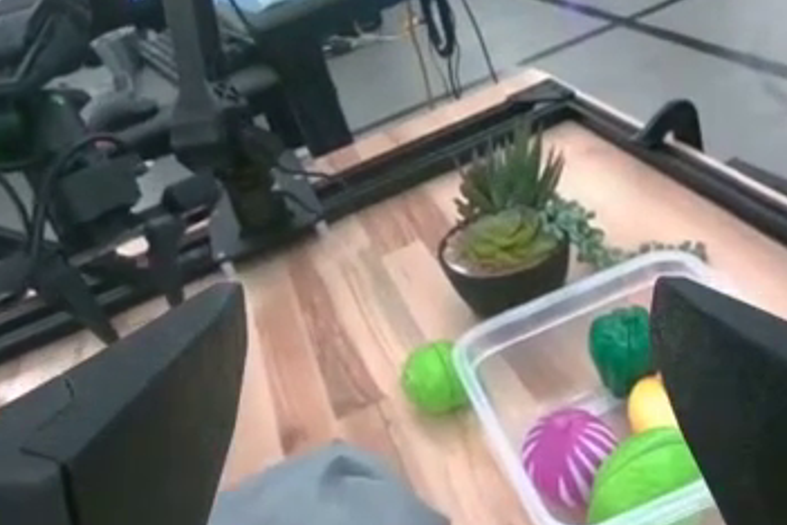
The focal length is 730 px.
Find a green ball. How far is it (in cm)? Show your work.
Location: (431, 382)
Edge pixels: (421, 347), (441, 414)
Apparent size = sqrt((441 - 421)^2 + (414 - 347)^2) = 70 px
Real size ≈ 4.6 cm
Distance = focal length * real size / apparent size = 730 * 4.6 / 70 = 48.0 cm
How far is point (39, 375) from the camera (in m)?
0.709
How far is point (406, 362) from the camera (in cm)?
51.6
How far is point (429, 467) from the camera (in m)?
0.472
